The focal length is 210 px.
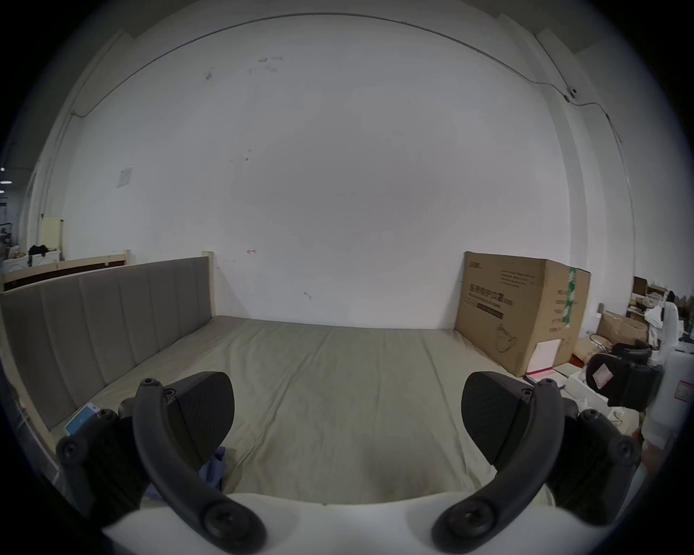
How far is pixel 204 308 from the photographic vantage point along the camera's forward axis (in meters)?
0.957

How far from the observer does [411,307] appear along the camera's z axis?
3.800ft

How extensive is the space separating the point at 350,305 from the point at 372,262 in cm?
26.9

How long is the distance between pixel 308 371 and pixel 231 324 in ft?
1.925

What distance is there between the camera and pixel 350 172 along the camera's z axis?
1.029 meters

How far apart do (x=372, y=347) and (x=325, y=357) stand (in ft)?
0.769

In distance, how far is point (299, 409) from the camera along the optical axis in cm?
47.4

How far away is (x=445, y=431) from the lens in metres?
0.395

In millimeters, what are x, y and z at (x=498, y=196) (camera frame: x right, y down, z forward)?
(1031, -560, 1083)

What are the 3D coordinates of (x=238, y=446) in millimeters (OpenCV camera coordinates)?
(-240, 370, 311)

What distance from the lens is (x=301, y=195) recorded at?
1.034m

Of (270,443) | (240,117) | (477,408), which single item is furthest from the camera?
(240,117)

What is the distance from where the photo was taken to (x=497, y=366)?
697mm

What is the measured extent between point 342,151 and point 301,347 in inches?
40.53

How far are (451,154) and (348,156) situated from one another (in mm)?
655

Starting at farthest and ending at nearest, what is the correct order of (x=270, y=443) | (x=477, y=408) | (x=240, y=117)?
(x=240, y=117) > (x=270, y=443) > (x=477, y=408)

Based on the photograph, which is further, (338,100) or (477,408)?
(338,100)

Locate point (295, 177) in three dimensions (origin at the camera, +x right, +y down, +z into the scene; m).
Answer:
(-0.285, -0.552, 1.016)

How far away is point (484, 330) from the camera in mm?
893

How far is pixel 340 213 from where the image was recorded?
1060mm

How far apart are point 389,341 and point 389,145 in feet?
3.557

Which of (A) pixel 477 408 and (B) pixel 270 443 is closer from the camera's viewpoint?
(A) pixel 477 408

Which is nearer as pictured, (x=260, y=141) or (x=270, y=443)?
(x=270, y=443)
